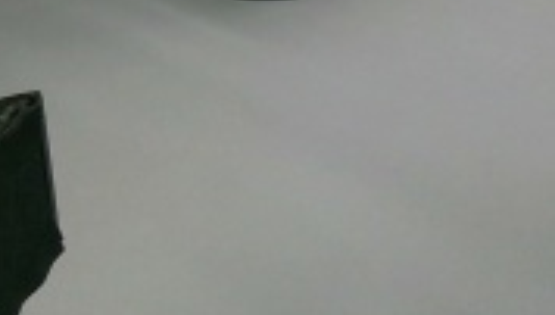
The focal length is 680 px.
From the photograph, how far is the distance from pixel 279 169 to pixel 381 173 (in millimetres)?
32

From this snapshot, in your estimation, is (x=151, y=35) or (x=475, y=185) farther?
(x=151, y=35)

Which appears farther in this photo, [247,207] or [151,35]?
[151,35]

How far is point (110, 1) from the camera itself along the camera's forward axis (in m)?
0.289

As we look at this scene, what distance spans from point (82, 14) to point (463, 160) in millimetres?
169

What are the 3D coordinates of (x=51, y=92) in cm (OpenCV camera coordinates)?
(-8.2, -2.4, 24.9)

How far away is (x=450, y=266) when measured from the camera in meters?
0.185

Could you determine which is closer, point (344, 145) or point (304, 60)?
point (344, 145)

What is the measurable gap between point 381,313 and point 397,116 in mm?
74

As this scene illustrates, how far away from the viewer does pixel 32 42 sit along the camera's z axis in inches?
10.69

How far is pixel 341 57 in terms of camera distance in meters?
0.252

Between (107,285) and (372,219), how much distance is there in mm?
75

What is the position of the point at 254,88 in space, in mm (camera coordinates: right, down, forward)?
(-8, -25, 243)

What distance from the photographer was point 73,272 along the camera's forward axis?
19.3 cm

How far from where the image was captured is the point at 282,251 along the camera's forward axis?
193mm

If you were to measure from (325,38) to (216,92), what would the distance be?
5.0cm

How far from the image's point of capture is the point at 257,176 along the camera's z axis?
0.698 feet

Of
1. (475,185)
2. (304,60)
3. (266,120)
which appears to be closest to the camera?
(475,185)

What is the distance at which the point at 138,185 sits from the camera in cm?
21.4

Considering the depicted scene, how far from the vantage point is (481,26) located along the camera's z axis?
0.260m

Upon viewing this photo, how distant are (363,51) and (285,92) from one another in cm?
3.7

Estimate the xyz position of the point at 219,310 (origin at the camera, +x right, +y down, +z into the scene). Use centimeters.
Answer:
(-1.5, 3.9, 18.2)

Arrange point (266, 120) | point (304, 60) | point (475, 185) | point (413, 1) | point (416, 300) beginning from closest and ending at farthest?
point (416, 300), point (475, 185), point (266, 120), point (304, 60), point (413, 1)
